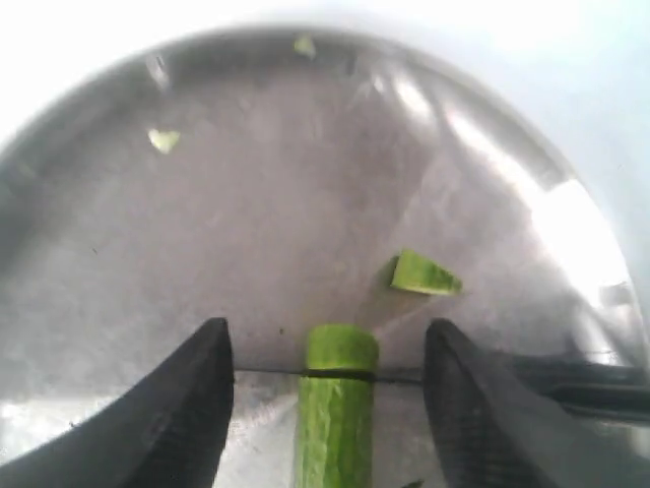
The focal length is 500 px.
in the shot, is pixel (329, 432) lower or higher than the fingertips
lower

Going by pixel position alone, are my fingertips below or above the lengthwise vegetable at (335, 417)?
above

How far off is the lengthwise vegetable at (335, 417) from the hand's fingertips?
approx. 5.0 centimetres

